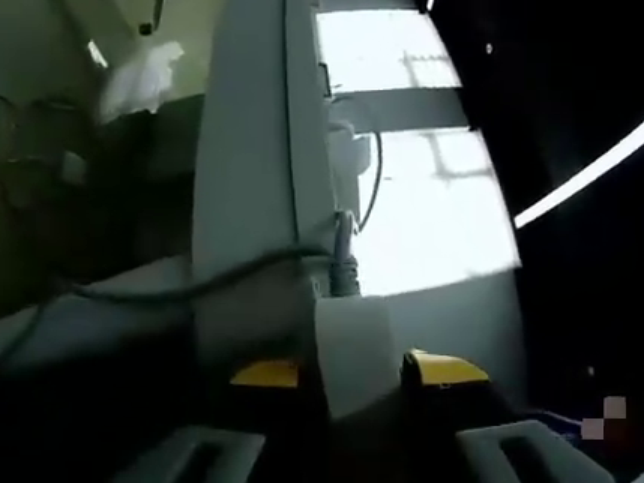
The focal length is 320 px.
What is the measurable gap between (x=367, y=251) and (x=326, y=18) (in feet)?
10.826

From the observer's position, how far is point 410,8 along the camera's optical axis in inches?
143.47

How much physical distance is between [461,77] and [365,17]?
165.3cm

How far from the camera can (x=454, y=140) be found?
3021mm

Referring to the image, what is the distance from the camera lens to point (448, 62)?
3336mm

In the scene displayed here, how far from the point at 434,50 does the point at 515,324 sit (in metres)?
3.481

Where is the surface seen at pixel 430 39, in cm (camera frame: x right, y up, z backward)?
(142.6, 272.6, -346.1)

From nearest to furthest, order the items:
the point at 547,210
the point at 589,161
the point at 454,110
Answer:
1. the point at 589,161
2. the point at 547,210
3. the point at 454,110

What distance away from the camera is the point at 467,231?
276.9cm

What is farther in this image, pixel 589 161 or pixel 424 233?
pixel 424 233

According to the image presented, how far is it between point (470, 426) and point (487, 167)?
3.421m

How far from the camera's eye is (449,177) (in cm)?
291.8

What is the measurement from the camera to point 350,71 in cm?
331.4

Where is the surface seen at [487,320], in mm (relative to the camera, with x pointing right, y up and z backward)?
(1491, -762, -2562)

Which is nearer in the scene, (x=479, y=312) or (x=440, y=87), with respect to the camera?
(x=479, y=312)

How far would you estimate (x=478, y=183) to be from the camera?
9.453ft

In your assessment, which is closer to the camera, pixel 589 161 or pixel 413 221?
pixel 589 161

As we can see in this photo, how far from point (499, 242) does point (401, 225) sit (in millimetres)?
1005

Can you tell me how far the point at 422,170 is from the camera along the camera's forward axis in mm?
2949

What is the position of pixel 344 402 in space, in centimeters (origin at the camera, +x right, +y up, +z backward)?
(0.6, -4.8, -8.4)

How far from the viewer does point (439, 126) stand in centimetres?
303.3

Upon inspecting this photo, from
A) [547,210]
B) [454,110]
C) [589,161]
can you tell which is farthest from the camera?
[454,110]

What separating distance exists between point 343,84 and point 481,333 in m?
3.000
